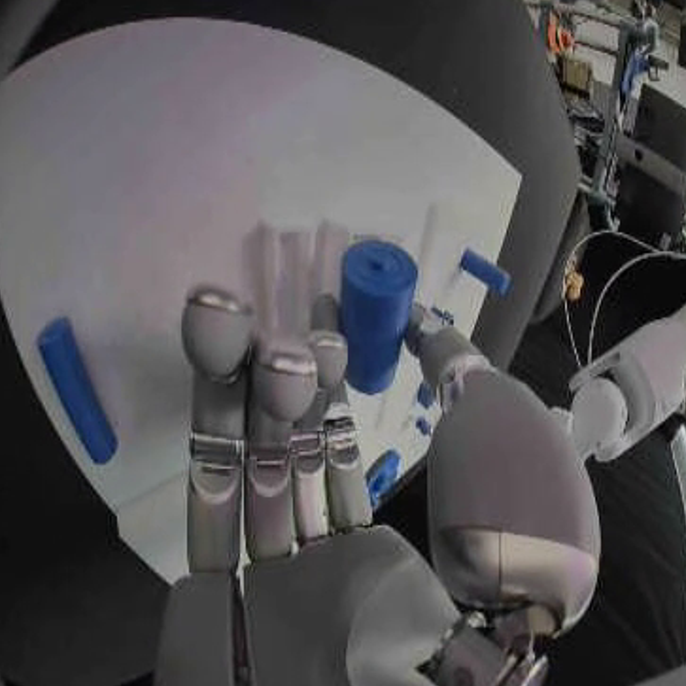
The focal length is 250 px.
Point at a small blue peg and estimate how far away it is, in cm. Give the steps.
Location: (484, 273)
Edges: (462, 257), (508, 288)
Size in pixels = sqrt((508 - 462)^2 + (288 - 257)^2) = 55 px
Actual size: about 4.3 cm
Distance = focal length * actual size / size in pixels = 250 * 4.3 / 55 = 19.5 cm
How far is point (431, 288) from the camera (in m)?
0.195
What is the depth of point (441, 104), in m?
0.121
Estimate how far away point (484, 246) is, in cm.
23.0
